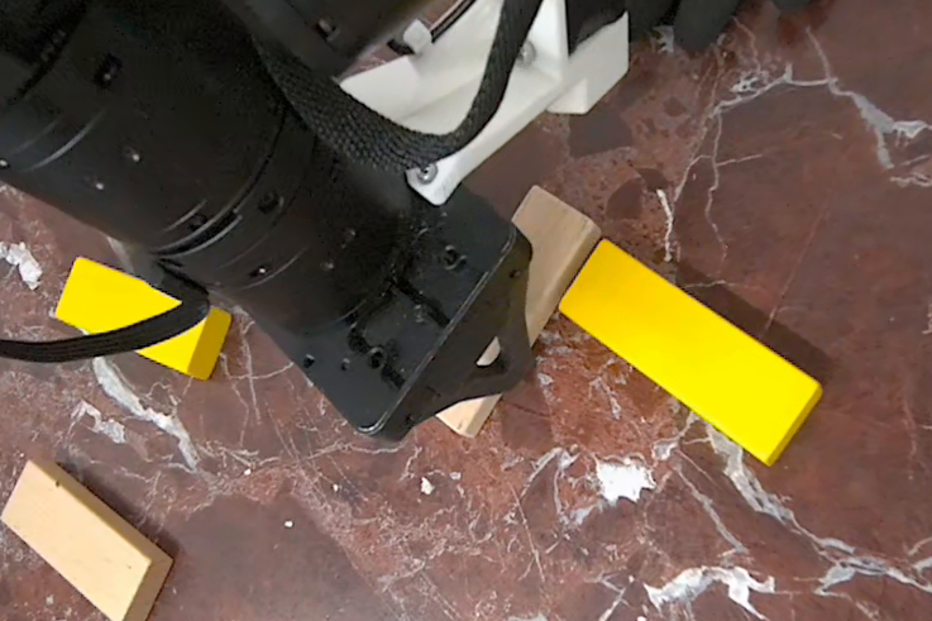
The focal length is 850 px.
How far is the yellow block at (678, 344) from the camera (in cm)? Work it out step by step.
Actual span: about 9.1 cm
Edges: (579, 276), (798, 427)
Span in pixels = sqrt((798 - 579)^2 + (427 - 276)^2) = 266 px
Depth = focal length * actual span / span in pixels = 850 * 9.1 / 266 = 29.1 cm
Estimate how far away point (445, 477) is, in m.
0.332
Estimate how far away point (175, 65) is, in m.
0.162
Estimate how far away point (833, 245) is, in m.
0.297
